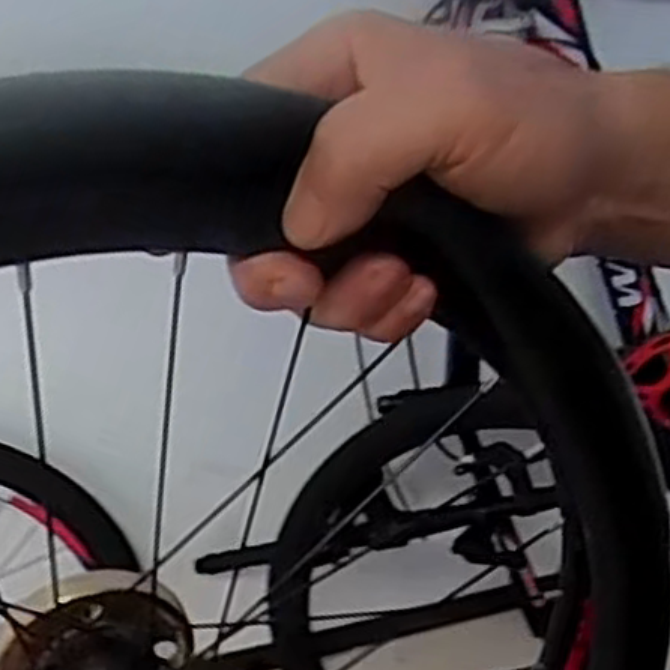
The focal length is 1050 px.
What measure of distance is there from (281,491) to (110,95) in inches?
37.64

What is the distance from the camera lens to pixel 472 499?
3.833ft

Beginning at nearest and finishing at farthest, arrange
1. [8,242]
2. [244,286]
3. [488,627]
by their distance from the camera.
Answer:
[8,242] < [244,286] < [488,627]

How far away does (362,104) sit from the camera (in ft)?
0.989

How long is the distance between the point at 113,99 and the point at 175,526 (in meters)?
1.020

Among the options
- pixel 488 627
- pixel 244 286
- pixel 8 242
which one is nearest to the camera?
pixel 8 242

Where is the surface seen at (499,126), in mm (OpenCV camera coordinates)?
(45, -57, 301)

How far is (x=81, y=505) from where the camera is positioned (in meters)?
1.205

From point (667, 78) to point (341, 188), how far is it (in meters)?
0.126

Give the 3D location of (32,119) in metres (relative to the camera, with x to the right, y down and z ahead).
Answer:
(-0.078, -0.055, 0.281)

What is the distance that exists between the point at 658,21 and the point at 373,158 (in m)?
0.824

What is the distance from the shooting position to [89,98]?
28.4 cm

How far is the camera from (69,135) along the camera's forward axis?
286 mm

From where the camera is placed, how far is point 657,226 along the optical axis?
14.41 inches

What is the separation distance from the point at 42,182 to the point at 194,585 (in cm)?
111.8

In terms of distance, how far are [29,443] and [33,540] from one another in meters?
0.116

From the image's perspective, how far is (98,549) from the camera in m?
1.226

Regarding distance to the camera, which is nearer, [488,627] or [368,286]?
[368,286]

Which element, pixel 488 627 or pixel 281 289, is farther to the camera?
pixel 488 627

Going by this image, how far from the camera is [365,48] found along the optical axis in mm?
317

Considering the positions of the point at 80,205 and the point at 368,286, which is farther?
the point at 368,286

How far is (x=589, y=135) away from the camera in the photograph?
32.9cm

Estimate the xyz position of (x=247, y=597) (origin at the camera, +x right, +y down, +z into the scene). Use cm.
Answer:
(-11.7, 34.9, 137.1)
